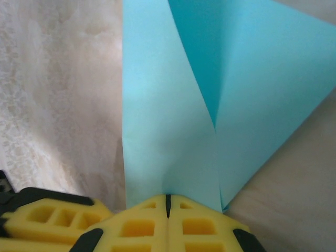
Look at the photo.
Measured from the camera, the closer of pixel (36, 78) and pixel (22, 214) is pixel (22, 214).
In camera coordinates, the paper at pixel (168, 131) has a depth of 8.4 centimetres.
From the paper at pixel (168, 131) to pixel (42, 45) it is 14.6 centimetres.
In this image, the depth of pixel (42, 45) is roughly 16.4 centimetres.
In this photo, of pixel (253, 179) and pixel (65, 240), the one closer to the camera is pixel (253, 179).
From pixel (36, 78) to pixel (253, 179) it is 20.5 centimetres.
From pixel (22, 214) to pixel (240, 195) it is 9.8 centimetres.
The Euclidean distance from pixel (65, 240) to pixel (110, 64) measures 8.7 centimetres.
